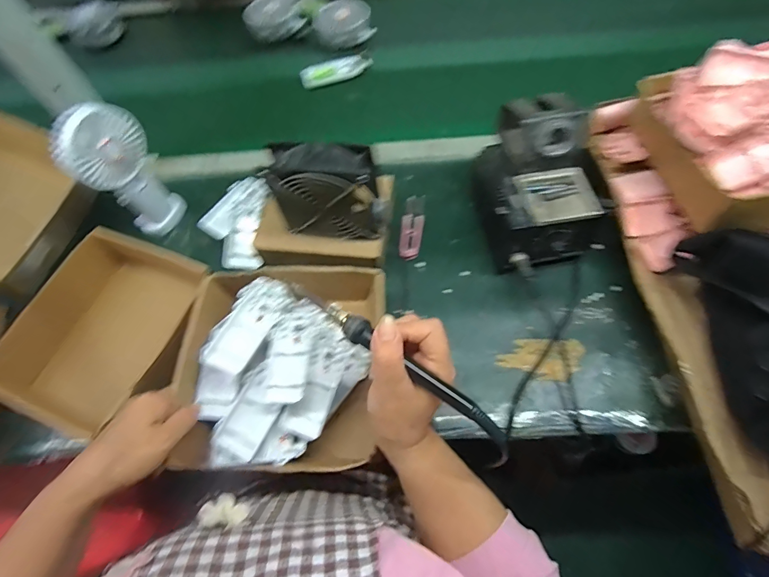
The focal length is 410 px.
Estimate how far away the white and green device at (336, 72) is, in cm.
72.6
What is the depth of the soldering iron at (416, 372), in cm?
32.1
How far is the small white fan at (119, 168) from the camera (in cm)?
52.3
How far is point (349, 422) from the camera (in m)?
0.42
